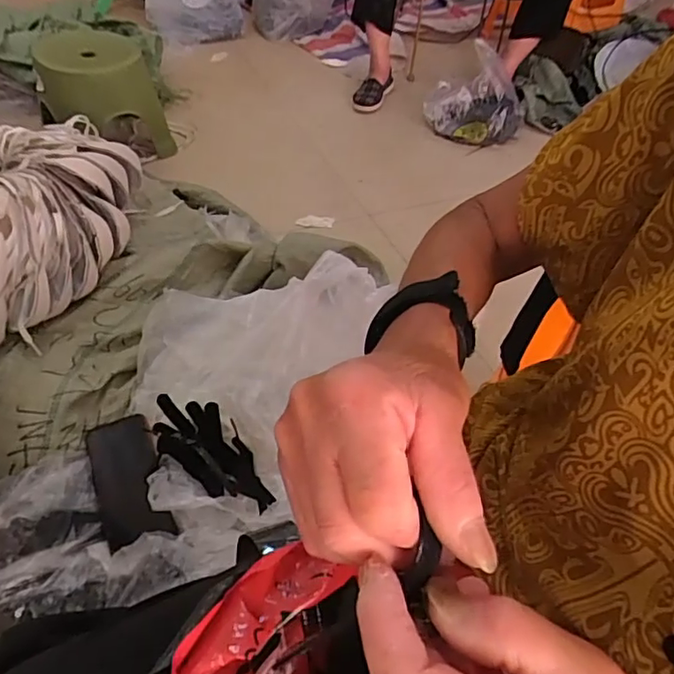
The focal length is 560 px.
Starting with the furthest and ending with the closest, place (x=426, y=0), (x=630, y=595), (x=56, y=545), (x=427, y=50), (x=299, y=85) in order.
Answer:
(x=426, y=0) → (x=427, y=50) → (x=299, y=85) → (x=56, y=545) → (x=630, y=595)

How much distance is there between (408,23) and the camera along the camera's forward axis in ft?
6.888

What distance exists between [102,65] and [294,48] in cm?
86.9

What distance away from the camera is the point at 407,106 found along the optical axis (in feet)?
5.577

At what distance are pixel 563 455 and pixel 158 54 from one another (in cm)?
172.6

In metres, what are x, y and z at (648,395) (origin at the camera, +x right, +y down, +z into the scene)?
(0.136, 0.026, 0.243)

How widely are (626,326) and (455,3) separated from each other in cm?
240.7

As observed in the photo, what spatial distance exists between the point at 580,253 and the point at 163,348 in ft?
1.856

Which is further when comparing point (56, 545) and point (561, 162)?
point (56, 545)

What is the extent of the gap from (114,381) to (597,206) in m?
0.641

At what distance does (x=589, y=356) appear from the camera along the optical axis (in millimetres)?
280

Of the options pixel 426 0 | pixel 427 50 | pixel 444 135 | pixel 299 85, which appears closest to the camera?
pixel 444 135

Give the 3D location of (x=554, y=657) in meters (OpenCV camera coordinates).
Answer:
(0.063, 0.093, 0.161)

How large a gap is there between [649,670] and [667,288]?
0.555ft

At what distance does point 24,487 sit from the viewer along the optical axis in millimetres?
634

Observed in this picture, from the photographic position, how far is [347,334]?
75.9cm

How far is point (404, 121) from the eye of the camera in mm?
1659

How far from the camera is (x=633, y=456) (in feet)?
0.836

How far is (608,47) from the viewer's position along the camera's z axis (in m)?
1.670

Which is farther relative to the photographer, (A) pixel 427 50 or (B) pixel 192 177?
(A) pixel 427 50

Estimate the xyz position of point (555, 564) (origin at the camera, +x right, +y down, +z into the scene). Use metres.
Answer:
(0.117, 0.123, 0.300)

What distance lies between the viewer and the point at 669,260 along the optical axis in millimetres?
260

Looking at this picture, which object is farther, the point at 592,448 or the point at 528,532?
the point at 528,532
